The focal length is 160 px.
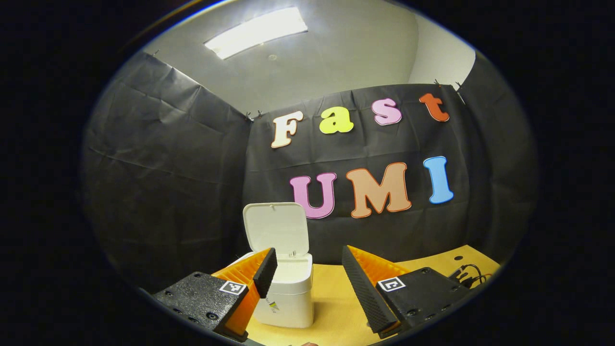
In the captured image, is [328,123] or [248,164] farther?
[248,164]

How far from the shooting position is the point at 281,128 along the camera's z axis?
1161mm

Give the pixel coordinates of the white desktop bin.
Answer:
(288, 293)

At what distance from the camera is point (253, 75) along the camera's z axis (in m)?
1.626

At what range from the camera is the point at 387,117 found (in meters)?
0.819

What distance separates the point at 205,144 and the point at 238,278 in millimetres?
953

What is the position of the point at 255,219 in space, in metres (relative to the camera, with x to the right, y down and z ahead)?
(-0.161, 0.163, 0.440)

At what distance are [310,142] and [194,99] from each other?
33.87 inches

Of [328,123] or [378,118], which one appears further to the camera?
[328,123]

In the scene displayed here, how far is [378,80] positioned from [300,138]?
1.808m

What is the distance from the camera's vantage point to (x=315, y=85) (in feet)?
6.270

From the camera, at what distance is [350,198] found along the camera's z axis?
850mm

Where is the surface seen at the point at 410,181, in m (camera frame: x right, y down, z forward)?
(0.579, 0.048, 0.712)

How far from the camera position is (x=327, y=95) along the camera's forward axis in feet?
3.426

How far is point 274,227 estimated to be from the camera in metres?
0.439

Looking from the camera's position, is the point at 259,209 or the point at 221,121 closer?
the point at 259,209

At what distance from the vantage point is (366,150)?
85.9 centimetres

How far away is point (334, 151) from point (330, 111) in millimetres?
353
